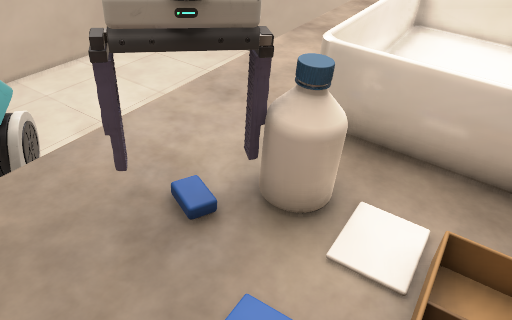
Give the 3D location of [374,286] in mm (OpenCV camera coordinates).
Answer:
(110, 117, 382)

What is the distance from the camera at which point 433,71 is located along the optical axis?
490 mm

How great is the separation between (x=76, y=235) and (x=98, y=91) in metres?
0.14

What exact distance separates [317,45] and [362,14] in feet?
0.81

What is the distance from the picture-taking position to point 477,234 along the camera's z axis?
1.473ft

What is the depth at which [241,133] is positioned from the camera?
0.58 meters

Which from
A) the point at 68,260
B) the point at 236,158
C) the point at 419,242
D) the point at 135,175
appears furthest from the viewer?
the point at 236,158

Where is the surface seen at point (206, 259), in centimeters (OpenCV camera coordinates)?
(-4.7, 9.5, 39.3)

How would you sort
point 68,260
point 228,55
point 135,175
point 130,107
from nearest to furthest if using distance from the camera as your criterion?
point 68,260 → point 135,175 → point 130,107 → point 228,55

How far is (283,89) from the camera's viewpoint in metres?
0.71

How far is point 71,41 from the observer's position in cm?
271.8

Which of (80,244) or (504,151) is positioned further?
(504,151)

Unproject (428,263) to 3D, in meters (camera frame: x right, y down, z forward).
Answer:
(0.171, 0.103, 0.410)

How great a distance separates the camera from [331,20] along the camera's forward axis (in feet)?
3.47

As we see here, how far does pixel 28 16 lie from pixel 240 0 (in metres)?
2.55

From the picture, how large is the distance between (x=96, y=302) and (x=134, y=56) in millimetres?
2800

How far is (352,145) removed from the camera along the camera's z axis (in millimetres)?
577

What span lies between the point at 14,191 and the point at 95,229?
0.374 ft

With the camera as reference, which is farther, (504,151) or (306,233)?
(504,151)

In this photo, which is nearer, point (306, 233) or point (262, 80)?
point (262, 80)

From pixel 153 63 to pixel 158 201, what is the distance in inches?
100.81

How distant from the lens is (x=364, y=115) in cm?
56.5

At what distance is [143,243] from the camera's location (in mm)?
403
